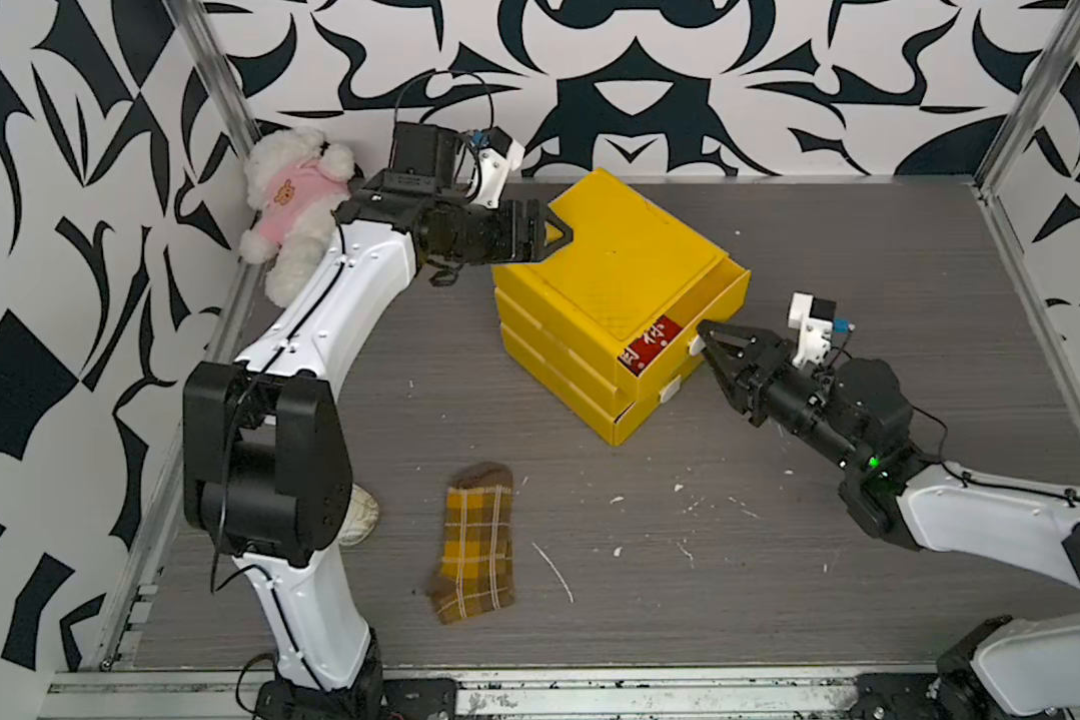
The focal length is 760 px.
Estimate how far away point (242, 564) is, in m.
0.53
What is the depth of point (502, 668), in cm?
79.3
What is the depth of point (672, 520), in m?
0.89
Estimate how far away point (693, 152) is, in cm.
123.1
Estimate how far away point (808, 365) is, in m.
0.79
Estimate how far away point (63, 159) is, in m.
0.80
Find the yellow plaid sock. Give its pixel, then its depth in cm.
(476, 576), 83.2 cm
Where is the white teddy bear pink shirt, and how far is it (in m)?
(295, 179), 1.093 m
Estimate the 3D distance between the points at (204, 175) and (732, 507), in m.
0.85
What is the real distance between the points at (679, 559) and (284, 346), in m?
0.54
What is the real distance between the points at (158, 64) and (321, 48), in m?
0.21
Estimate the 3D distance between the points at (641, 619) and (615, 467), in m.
0.17
